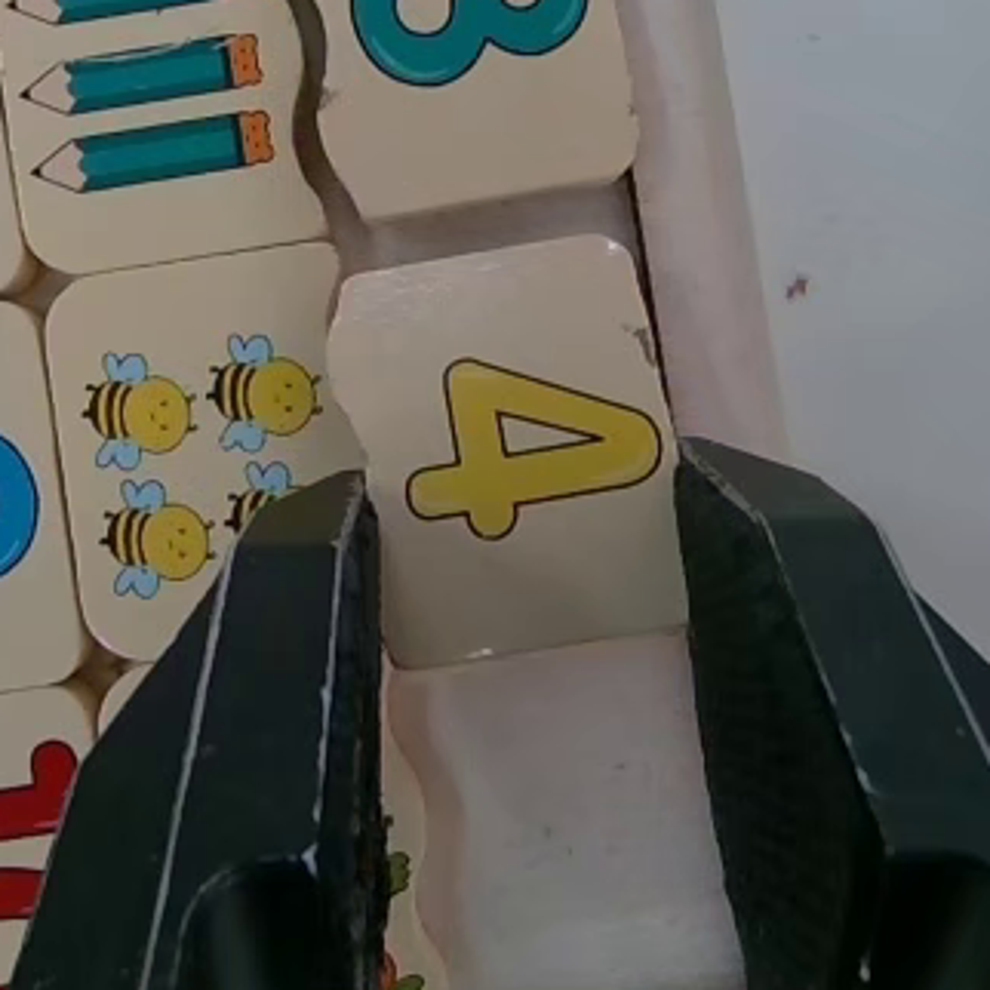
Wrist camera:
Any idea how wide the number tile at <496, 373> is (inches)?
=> 1.0 inches.
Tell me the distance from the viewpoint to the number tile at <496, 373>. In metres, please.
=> 0.100 metres.
